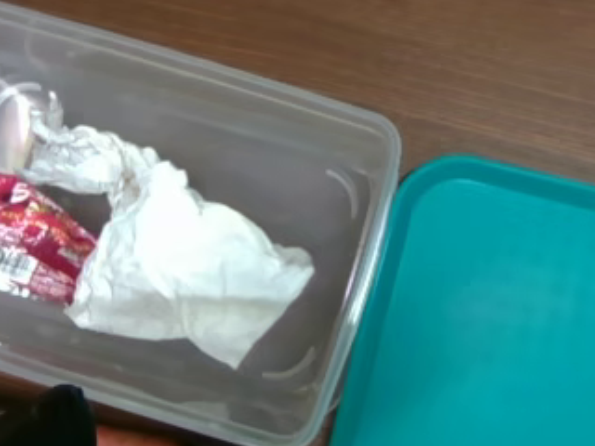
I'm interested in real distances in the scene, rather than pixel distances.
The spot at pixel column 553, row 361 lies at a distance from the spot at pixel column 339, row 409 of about 146 millimeters.
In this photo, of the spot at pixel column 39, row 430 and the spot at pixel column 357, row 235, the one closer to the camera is the spot at pixel column 39, row 430.
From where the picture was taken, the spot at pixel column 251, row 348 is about 412 millimeters away.
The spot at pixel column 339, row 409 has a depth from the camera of 396 millimeters.
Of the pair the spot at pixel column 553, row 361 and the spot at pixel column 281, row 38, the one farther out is the spot at pixel column 281, row 38.
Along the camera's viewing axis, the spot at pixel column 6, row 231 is 408 millimeters out.
